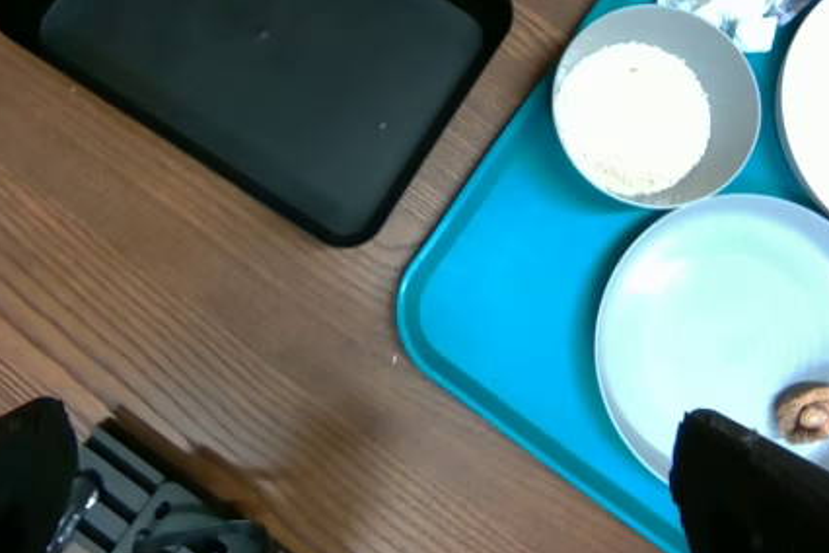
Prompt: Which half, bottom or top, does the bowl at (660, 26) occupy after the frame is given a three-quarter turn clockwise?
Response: top

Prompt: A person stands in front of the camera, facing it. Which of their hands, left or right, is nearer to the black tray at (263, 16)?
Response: right

